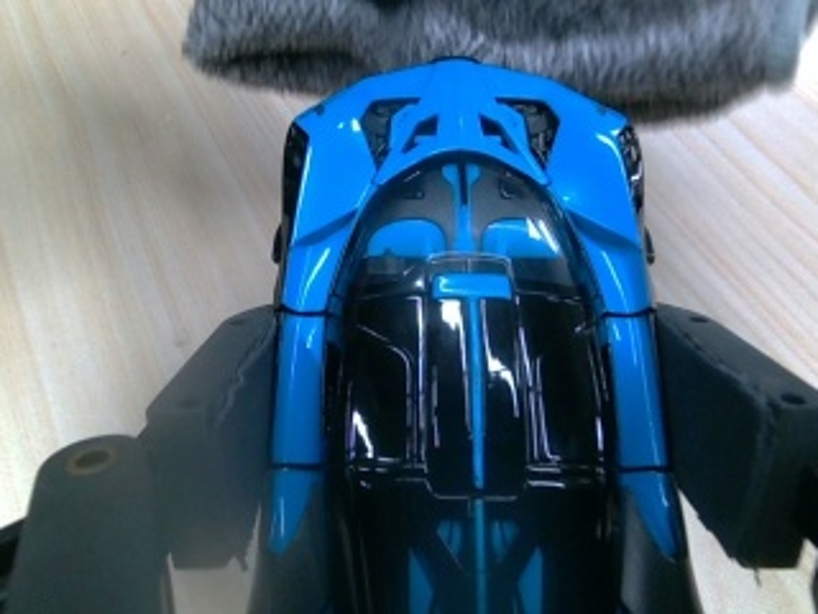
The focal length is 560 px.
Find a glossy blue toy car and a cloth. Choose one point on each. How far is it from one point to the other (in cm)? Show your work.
Glossy blue toy car: pixel (474, 487), depth ≈ 7.3 cm
Cloth: pixel (665, 57), depth ≈ 12.3 cm
Offset across the image ≈ 9.3 cm
Depth offset = 12.3 - 7.3 = 5.0 cm
Distance = sqrt(offset across the image^2 + depth offset^2) = sqrt(9.3^2 + 5.0^2) = 10.6 cm
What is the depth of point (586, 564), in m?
0.07
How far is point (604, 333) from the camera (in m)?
0.08
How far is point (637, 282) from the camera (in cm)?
8.2
